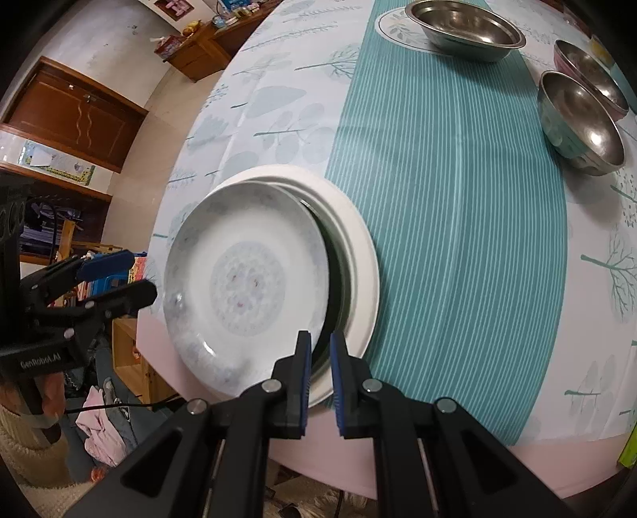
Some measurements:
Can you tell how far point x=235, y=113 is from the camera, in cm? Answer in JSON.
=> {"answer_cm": 26.5}
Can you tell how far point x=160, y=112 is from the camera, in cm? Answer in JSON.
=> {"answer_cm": 186.4}
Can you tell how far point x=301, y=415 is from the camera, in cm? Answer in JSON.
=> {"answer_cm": 7.1}
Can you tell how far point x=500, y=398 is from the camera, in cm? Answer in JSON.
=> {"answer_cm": 13.6}
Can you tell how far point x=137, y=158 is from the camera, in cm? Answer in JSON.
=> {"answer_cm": 187.5}
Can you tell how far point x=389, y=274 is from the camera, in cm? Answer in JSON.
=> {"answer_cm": 18.0}
